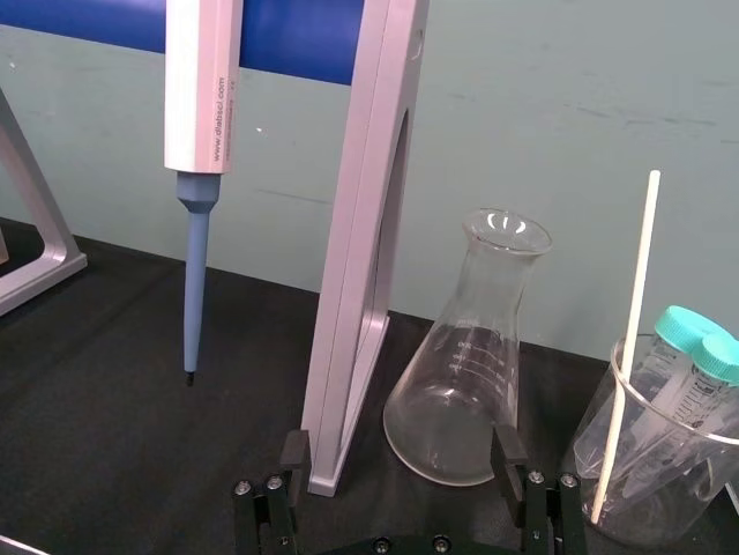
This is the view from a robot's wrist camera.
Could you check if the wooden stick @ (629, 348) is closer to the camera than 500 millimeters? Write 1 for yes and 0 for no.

1

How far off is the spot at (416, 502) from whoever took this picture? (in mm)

roughly 256 millimeters

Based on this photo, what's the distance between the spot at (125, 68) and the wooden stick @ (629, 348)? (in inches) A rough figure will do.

roughly 28 inches

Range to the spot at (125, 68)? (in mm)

roughly 632 millimeters

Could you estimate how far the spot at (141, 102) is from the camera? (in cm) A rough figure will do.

roughly 65 centimeters

